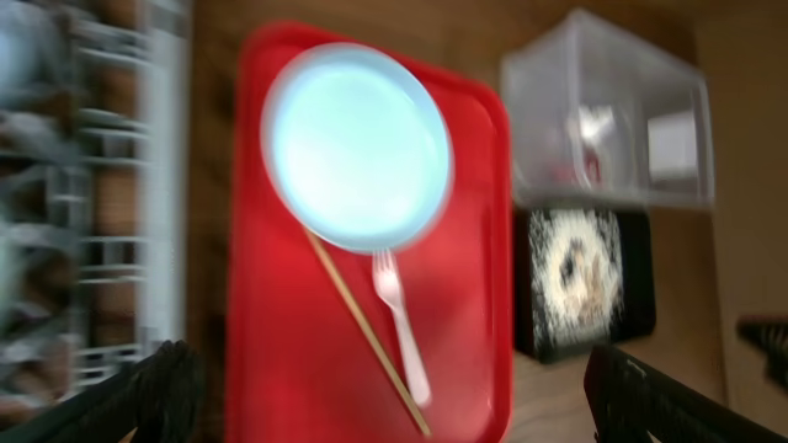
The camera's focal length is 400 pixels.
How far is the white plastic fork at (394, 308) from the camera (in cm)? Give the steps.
True size ~ 15.5 cm
Edges: (379, 252), (421, 405)
Apparent size = sqrt((421 - 379)**2 + (405 - 252)**2) = 159 px
Distance = focal length * true size / apparent size = 400 * 15.5 / 159 = 39.0 cm
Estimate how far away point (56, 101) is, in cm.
25.2
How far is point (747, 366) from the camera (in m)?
0.763
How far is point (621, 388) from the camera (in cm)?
8.1
